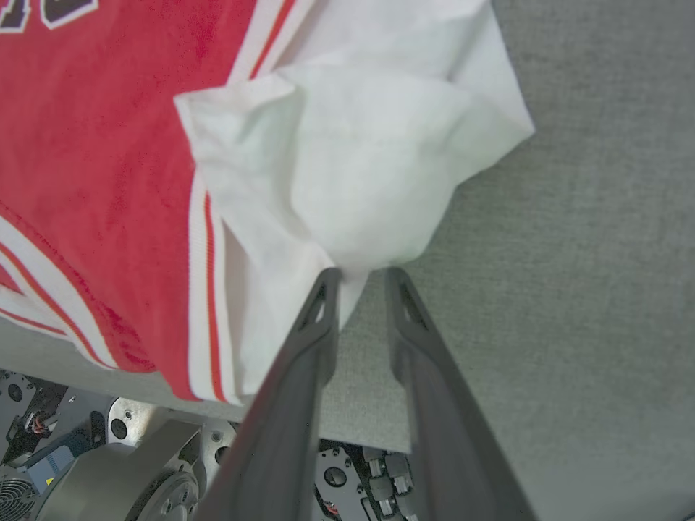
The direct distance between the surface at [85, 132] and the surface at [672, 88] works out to 197 mm.
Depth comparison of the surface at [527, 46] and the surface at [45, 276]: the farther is the surface at [45, 276].
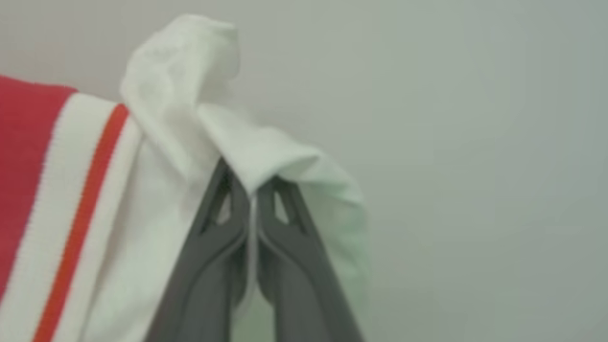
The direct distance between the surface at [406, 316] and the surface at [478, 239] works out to 69 mm.
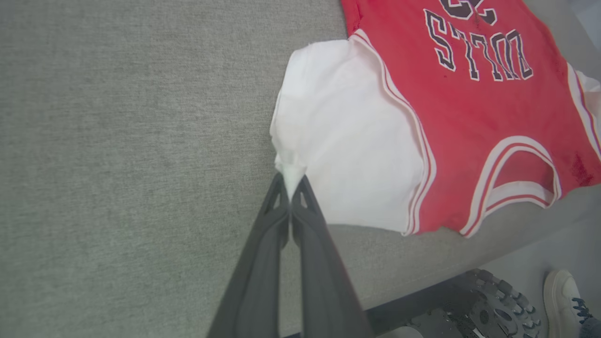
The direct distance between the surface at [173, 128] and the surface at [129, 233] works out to 66 mm.
